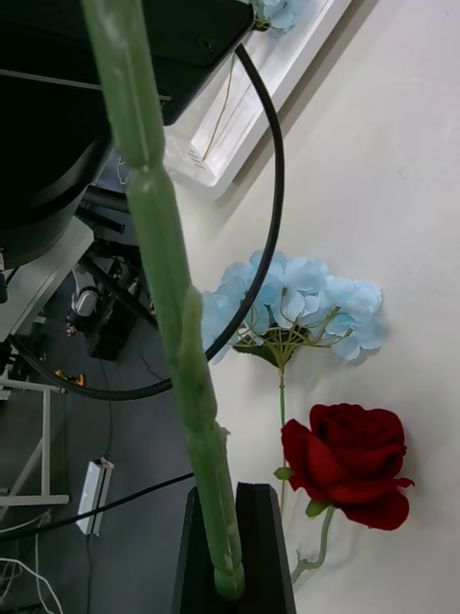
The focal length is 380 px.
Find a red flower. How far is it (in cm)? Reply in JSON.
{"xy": [355, 460], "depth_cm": 24.0}
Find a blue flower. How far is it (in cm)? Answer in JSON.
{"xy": [297, 302], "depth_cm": 31.6}
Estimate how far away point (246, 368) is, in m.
0.44
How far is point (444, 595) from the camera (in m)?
0.23
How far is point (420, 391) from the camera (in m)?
0.28
